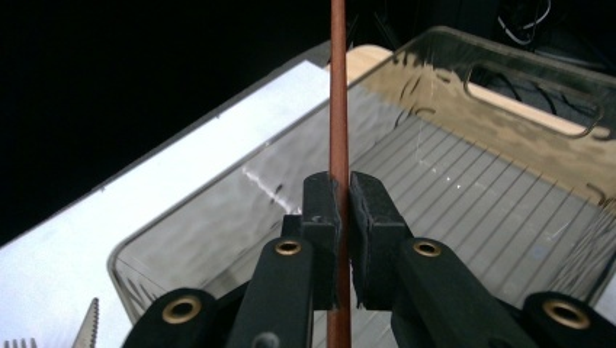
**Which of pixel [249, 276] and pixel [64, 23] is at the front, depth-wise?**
pixel [249, 276]

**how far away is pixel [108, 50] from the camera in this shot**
about 30.9 cm

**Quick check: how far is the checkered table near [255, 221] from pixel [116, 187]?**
This image doesn't seem to have a checkered table in it.

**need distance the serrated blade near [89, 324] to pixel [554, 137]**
about 33.7 cm

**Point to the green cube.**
This photo doesn't show any green cube.

